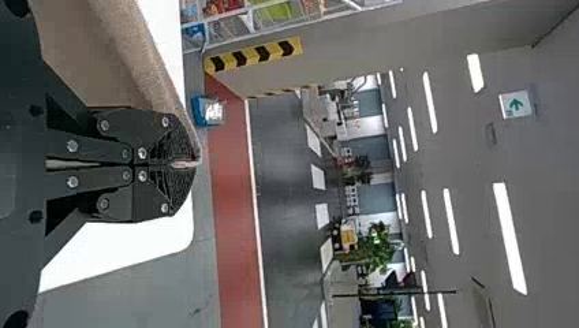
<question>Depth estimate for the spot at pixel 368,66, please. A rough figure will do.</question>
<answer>about 264cm</answer>
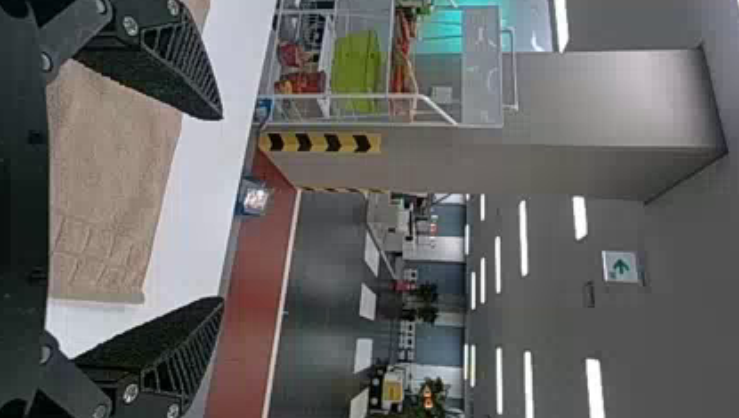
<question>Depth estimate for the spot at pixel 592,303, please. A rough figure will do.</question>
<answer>about 368cm</answer>
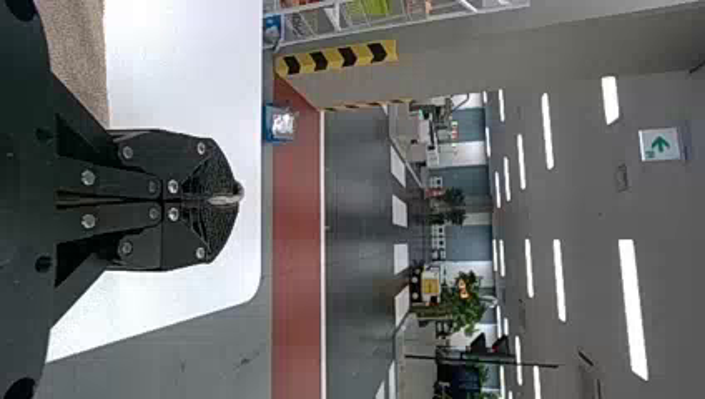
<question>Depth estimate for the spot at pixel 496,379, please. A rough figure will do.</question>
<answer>about 1084cm</answer>
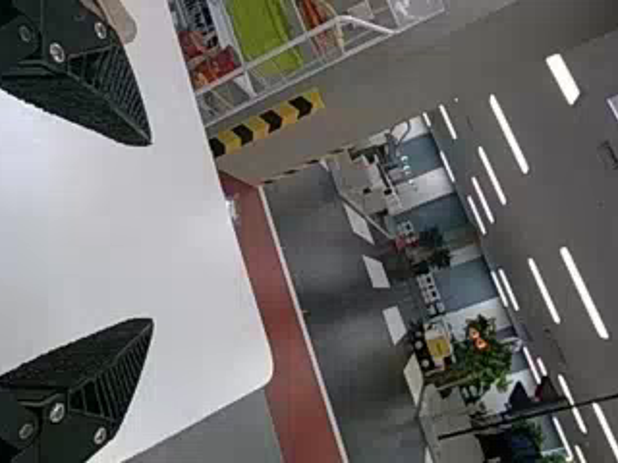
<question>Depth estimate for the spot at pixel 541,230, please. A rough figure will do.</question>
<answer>about 653cm</answer>
